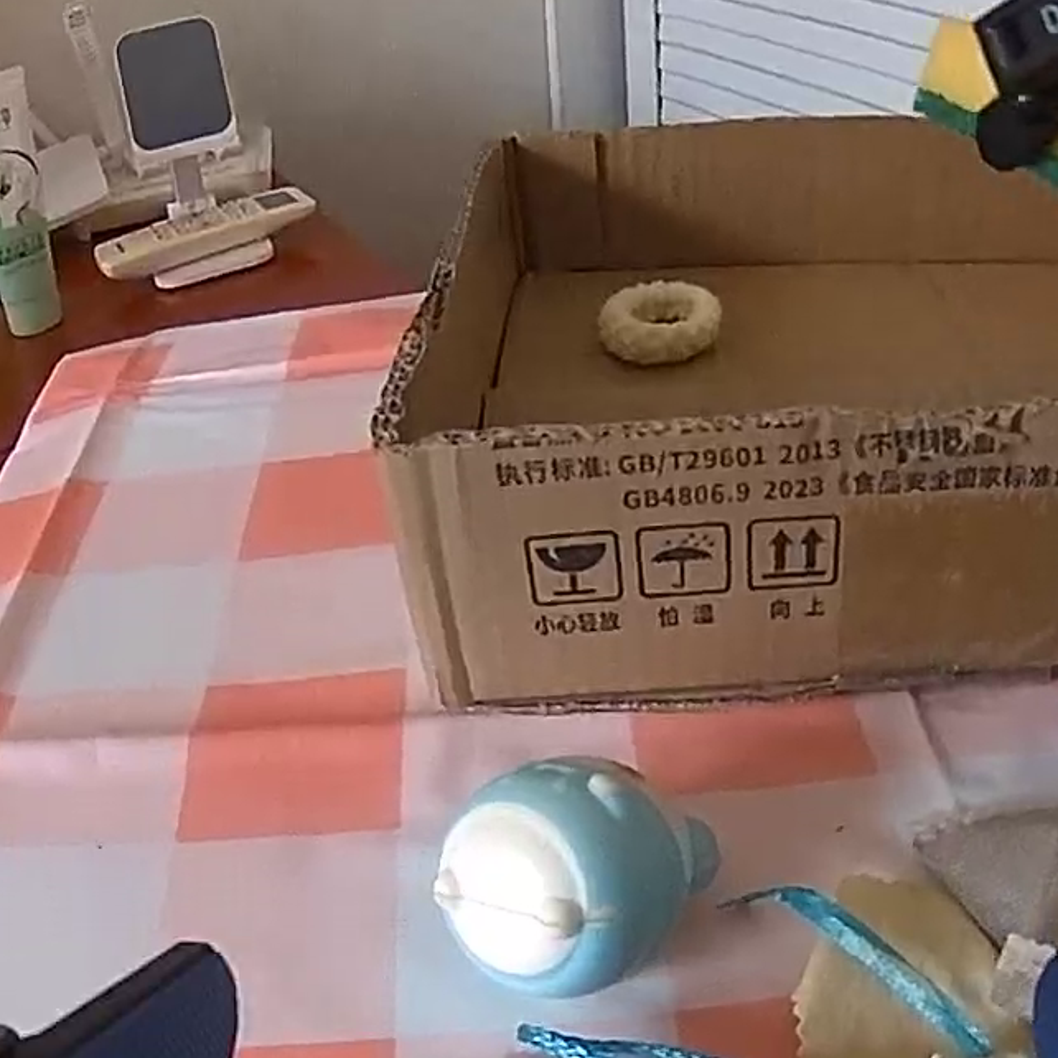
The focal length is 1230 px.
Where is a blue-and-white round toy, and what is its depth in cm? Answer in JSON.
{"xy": [562, 885], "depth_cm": 21.3}
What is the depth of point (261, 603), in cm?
34.1
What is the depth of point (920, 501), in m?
0.262
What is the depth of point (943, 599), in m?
0.280
